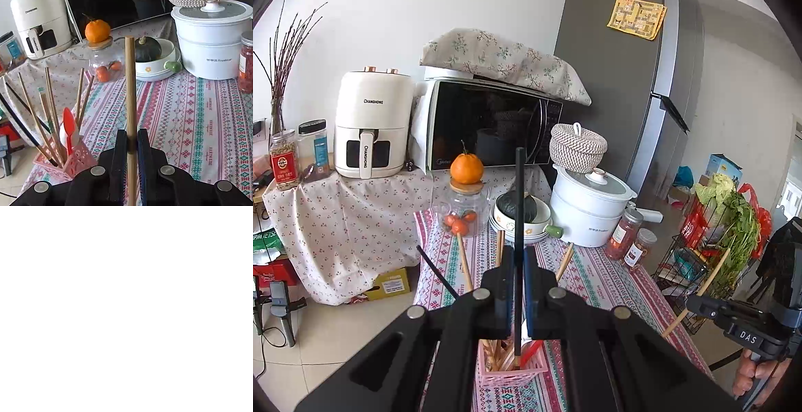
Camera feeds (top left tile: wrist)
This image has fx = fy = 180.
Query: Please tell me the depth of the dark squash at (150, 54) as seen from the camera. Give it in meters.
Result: 0.495 meters
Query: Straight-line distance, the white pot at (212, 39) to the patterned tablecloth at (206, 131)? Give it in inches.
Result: 8.2 inches
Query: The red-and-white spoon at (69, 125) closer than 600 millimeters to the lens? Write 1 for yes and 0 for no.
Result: 1
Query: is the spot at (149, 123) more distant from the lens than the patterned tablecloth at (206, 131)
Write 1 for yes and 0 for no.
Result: 1
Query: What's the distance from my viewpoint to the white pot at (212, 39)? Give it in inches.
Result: 14.5 inches
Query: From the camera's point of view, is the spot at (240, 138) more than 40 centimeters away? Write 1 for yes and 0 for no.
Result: 0
